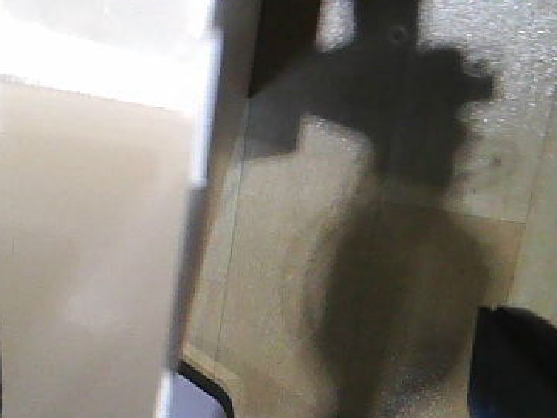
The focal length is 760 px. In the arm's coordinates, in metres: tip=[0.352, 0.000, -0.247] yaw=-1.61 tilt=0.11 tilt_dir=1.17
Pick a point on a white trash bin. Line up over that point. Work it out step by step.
White trash bin: pixel (11, 232)
Spot straight below the gripper: (308, 3)
Error right in the picture ≈ -0.136 m
Error up in the picture ≈ -0.082 m
Picture right, in the arm's axes = (cos(yaw), sin(yaw)) = (cos(-1.61), sin(-1.61)) = (-0.039, -0.999)
Picture up, in the arm's axes = (-sin(yaw), cos(yaw)) = (0.999, -0.039)
Move = error right × picture right + error up × picture up = -0.136 × (-0.039, -0.999) + (-0.082) × (0.999, -0.039) = (-0.077, 0.139) m
Target = tip + move = (0.352, 0.000) + (-0.077, 0.139) = (0.275, 0.139) m
Length of the move = √((-0.077)² + 0.139²) = 0.159 m
Lined up before moving (within 0.02 m)? 0.159 ≥ 0.02, so no
